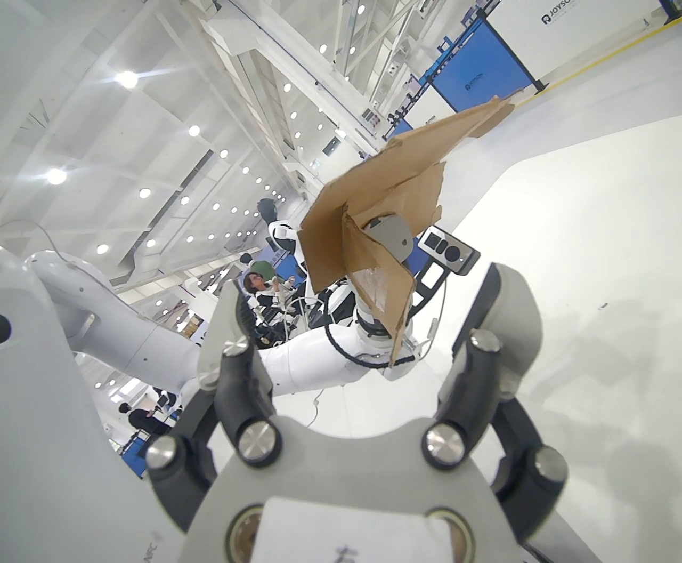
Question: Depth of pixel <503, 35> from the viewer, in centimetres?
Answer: 282.0 cm

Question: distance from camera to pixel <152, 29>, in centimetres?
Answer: 294.9 cm

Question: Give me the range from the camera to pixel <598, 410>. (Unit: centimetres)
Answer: 24.2 cm

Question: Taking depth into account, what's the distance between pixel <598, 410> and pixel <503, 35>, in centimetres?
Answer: 421.2 cm

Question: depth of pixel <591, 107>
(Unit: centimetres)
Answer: 200.1 cm

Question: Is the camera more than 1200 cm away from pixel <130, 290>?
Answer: nope

